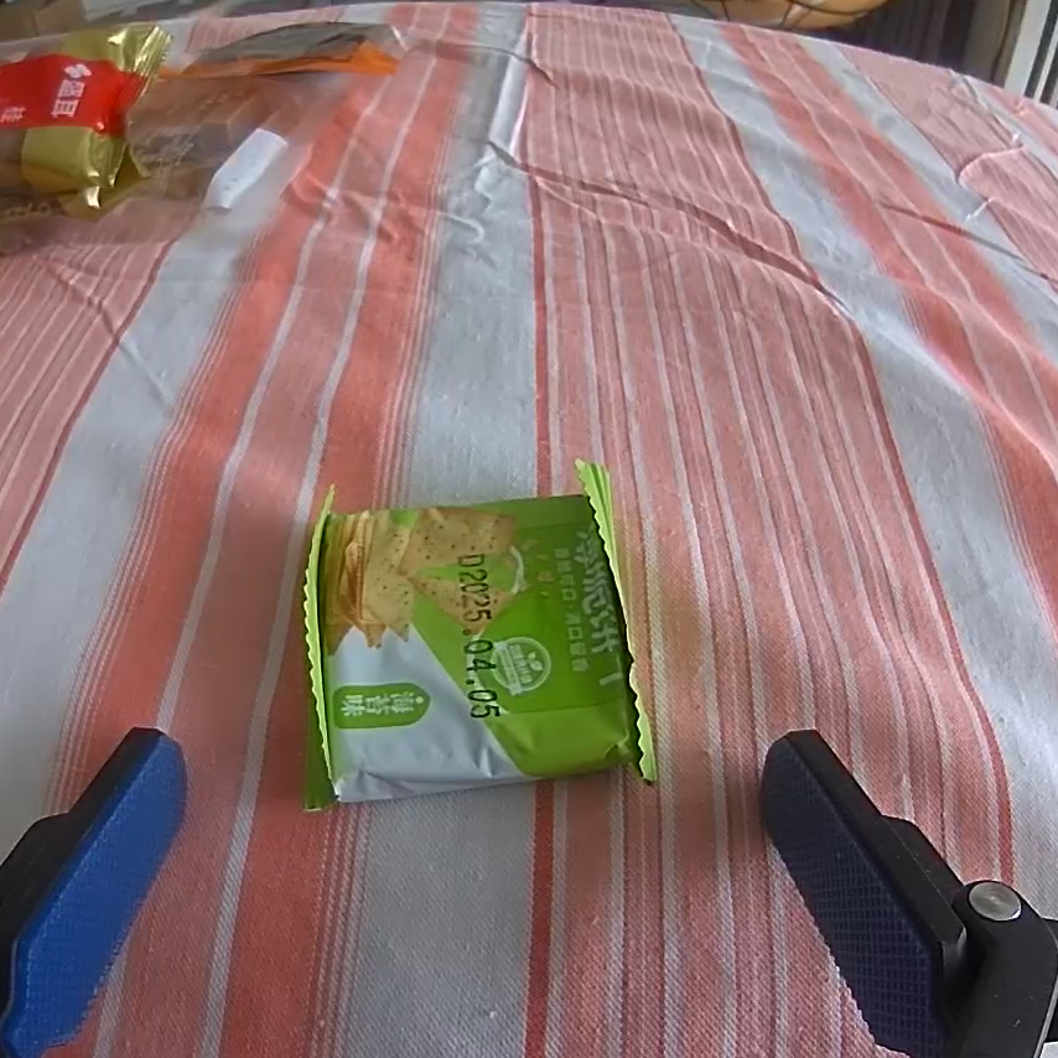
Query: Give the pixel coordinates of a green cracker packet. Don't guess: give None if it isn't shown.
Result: [467, 631]
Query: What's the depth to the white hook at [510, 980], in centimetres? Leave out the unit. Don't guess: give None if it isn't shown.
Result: None
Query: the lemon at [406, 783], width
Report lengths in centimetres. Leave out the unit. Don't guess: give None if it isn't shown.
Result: None
